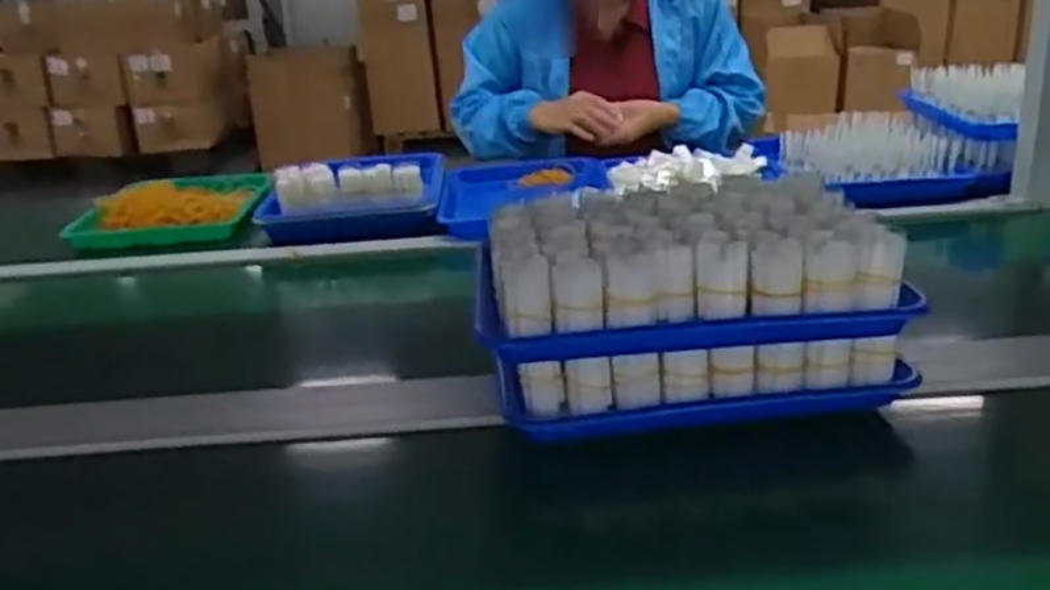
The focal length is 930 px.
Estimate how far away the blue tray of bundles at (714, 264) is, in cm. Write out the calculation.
Opposite edges: (476, 285), (904, 252)
Physical size ≈ 34.2 cm
Apparent size = √((904 - 476)² + (285 - 252)²) = 429 px
Depth = focal length · physical size / apparent size = 930 · 34.2 / 429 = 74.1 cm
